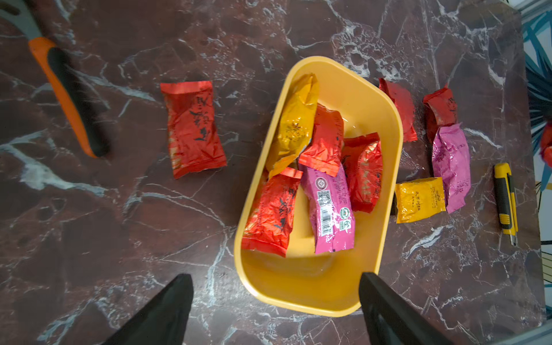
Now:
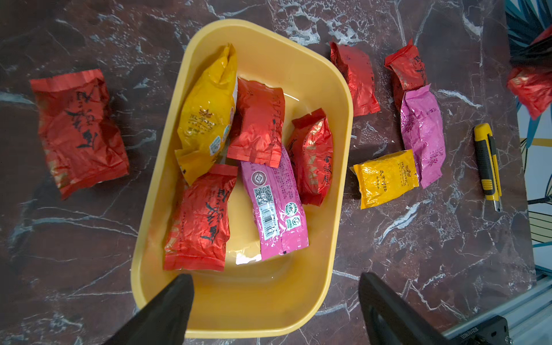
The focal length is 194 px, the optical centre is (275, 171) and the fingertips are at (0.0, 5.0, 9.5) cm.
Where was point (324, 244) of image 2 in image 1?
[370, 248]
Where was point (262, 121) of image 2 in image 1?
[328, 137]
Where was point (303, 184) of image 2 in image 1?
[355, 193]
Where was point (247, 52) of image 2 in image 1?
[323, 81]
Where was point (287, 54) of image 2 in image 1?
[352, 86]
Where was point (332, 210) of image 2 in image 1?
[381, 218]
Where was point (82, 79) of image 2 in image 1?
[197, 87]
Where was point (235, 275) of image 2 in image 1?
[287, 265]
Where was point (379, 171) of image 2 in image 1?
[415, 191]
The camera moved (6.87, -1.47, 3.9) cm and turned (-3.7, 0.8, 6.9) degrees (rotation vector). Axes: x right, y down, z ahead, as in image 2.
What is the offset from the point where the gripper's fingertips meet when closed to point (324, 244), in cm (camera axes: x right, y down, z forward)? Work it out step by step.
In image 1: (370, 248)
Lens distortion: small
Corrected for the turn = (370, 248) rotated by (3.7, -0.8, -6.9) degrees = (372, 222)
Shift in x = 372 − 324 = 48 px
Pixels from centre = 372 − 275 = 97 px
Depth = (focal length × move right − pixels from centre × move ahead) ÷ shift = (194 × 6.87 − 97 × 3.9) ÷ 48 = (1332.78 − 378.3) ÷ 48 = 954.48 ÷ 48 = 19.9 cm
Right of the camera ≈ 5.0 cm
Down from the camera ≈ 7.0 cm
From the fingertips = (right, down, depth) − fingertips = (5.0, 7.0, 19.9) − (0.0, 5.0, 9.5) = (5.0, 2.0, 10.4) cm
Is that point where the fingertips would close? no
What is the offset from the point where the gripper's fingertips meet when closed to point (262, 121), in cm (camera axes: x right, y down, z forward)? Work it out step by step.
In image 1: (328, 137)
Lens distortion: small
Corrected for the turn = (328, 137) rotated by (3.7, -0.8, -6.9) degrees = (321, 118)
Shift in x = 321 − 262 = 59 px
Pixels from centre = 321 − 275 = 46 px
Depth = (focal length × move right − pixels from centre × move ahead) ÷ shift = (194 × 6.87 − 46 × 3.9) ÷ 59 = (1332.78 − 179.4) ÷ 59 = 1153.38 ÷ 59 = 19.5 cm
Right of the camera ≈ -1.3 cm
Down from the camera ≈ -4.7 cm
From the fingertips = (right, down, depth) − fingertips = (-1.3, -4.7, 19.5) − (0.0, 5.0, 9.5) = (-1.3, -9.7, 10.0) cm
Is that point where the fingertips would close? no
